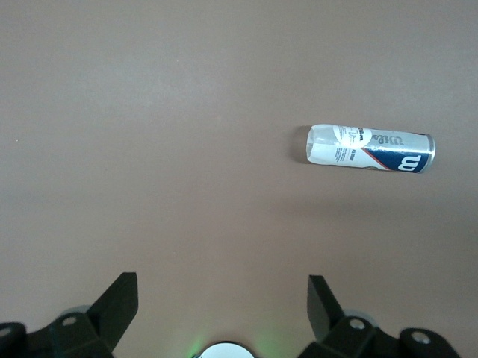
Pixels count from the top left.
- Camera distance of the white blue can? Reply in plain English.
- Around 20.2 inches.
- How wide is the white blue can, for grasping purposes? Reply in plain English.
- Something like 2.8 inches.
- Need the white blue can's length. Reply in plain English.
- Somewhere around 8.8 inches.
